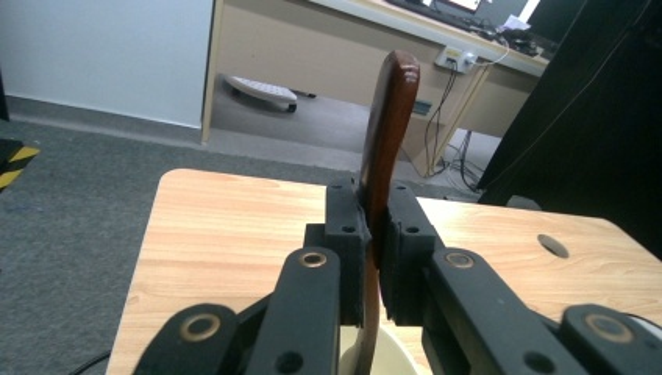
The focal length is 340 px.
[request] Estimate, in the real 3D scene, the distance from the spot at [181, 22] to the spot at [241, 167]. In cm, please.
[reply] 57.2 centimeters.
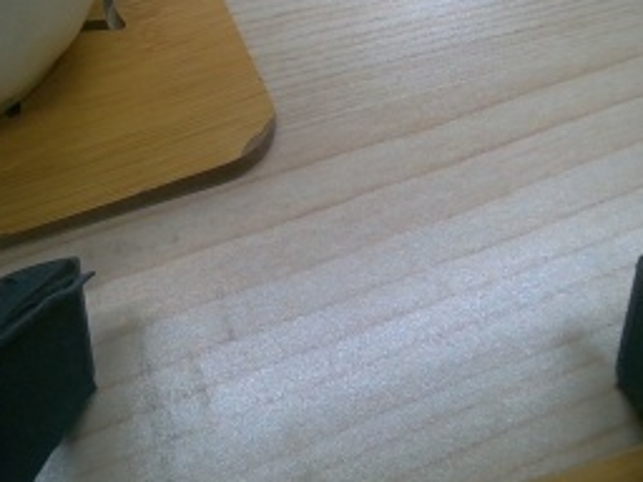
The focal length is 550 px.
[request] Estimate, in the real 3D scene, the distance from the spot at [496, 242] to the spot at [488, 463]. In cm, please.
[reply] 4.1 centimeters.
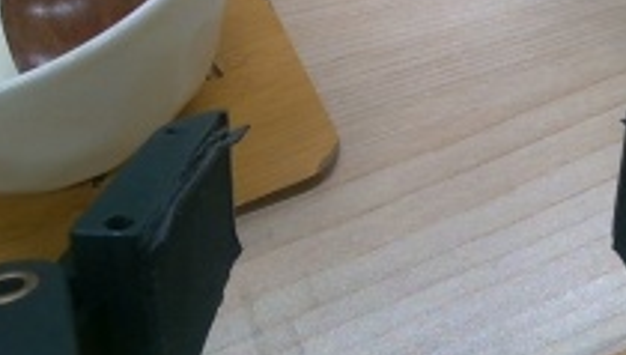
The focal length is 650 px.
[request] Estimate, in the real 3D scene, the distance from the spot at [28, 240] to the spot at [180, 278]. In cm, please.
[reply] 12.0 centimeters.
